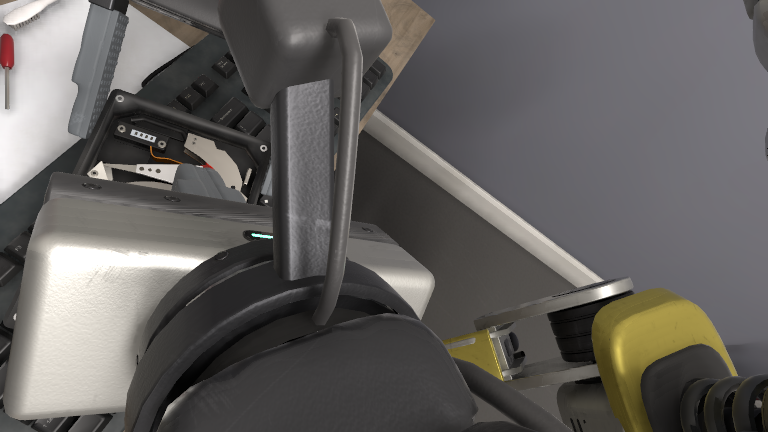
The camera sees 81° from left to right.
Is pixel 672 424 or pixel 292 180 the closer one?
pixel 292 180

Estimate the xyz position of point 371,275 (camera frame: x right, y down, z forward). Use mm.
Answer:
(-3, 14, 106)

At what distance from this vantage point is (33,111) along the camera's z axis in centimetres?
36.1

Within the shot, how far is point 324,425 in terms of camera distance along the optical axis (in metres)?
0.077

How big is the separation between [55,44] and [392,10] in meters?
0.364

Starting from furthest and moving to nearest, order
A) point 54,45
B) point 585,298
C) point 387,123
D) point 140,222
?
point 387,123 > point 585,298 > point 54,45 > point 140,222

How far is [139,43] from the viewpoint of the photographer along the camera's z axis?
1.367 feet

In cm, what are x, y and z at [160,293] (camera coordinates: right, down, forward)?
(-5.3, 1.8, 10.7)

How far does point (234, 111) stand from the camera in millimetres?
408

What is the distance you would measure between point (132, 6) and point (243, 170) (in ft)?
0.805

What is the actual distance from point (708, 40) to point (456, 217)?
0.802 metres

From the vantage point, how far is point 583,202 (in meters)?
1.275

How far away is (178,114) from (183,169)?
3.75 inches

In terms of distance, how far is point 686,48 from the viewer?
0.849 metres

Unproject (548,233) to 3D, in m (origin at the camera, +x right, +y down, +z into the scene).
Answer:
(0.526, 0.056, 1.449)

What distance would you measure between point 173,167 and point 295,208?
8.94 inches

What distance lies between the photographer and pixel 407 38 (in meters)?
0.568

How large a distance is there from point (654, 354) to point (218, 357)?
1.734 feet

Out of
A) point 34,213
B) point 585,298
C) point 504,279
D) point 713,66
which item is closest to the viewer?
point 34,213

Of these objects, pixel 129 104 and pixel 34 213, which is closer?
pixel 129 104

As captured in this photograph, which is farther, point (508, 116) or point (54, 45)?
point (508, 116)

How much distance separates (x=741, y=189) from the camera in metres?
1.028

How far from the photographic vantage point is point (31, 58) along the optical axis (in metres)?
0.373
